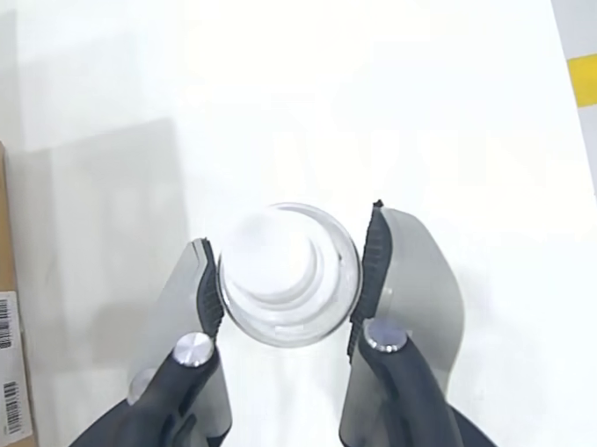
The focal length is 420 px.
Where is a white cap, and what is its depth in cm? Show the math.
Position in the image: (287, 264)
Endpoints: (220, 275), (359, 275)
Size in pixels = 359 - 220 = 139 px
Actual size: about 3.5 cm
Depth = focal length * actual size / size in pixels = 420 * 3.5 / 139 = 10.6 cm
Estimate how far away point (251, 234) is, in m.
0.103
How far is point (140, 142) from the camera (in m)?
0.284
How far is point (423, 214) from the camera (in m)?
0.242
